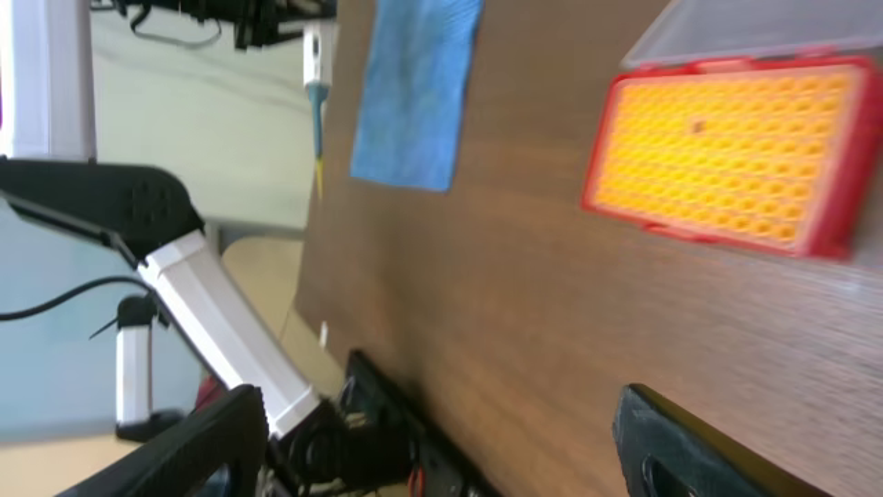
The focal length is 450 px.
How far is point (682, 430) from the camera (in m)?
0.078
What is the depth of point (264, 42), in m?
0.495
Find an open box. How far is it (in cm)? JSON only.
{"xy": [825, 238], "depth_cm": 19.6}
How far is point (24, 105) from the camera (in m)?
0.357
